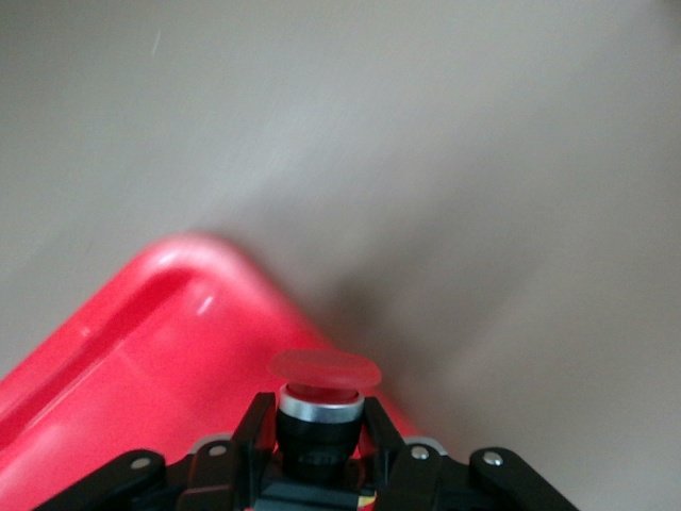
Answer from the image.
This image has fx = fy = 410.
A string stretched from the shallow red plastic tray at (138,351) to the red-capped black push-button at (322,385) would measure 141 millimetres.
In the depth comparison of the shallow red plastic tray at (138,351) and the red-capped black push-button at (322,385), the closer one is the red-capped black push-button.
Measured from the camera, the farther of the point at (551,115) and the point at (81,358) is the point at (551,115).
